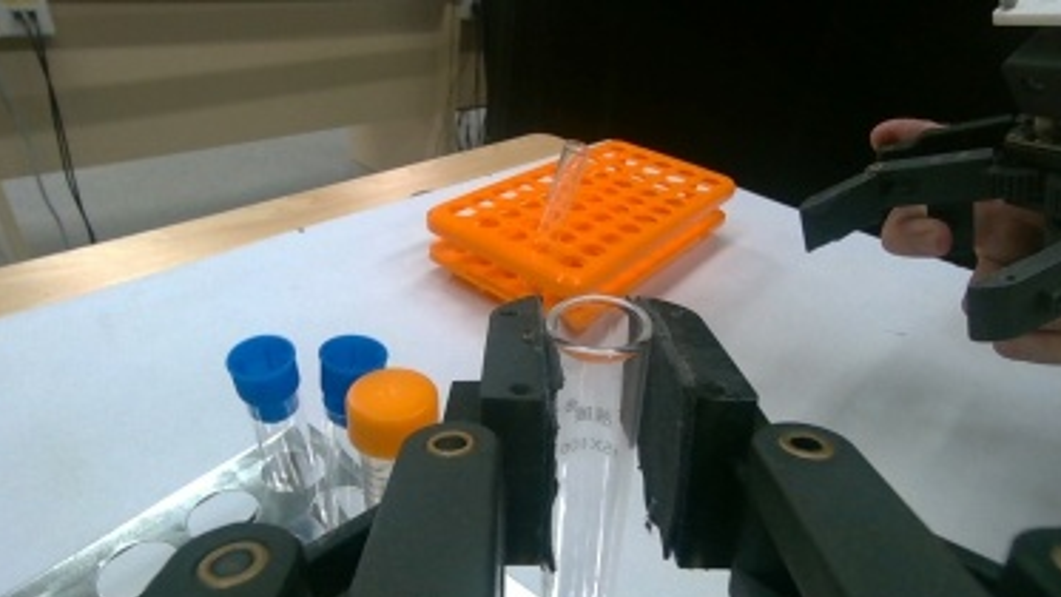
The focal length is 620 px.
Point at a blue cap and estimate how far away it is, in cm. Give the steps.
Pixel: (351, 353)
Opposite edges: (325, 399), (365, 337)
Span in pixels = √((365 − 325)² + (399 − 337)²) = 74 px
Real span ≈ 1.8 cm
Distance = focal length × real span / span in pixels = 620 × 1.8 / 74 = 15.1 cm
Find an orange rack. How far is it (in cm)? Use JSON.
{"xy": [644, 206], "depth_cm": 44.7}
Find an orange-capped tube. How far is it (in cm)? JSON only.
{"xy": [393, 393], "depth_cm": 14.0}
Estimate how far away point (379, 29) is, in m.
1.658
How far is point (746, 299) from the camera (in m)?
0.447
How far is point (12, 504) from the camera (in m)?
0.251
